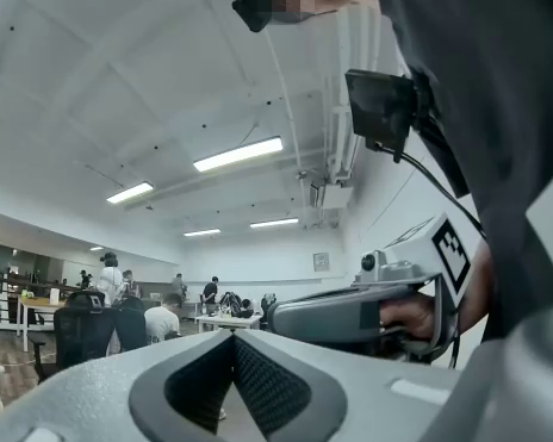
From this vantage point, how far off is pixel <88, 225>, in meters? Its depth is about 2.872 meters.
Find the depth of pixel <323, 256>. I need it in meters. Estimated at 5.744 meters.
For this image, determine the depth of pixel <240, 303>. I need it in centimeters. 259.6 centimeters from the camera.
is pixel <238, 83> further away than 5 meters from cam No
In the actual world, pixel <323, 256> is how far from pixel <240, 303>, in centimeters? The distance is about 376.3 centimeters.
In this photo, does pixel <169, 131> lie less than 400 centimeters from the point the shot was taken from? Yes
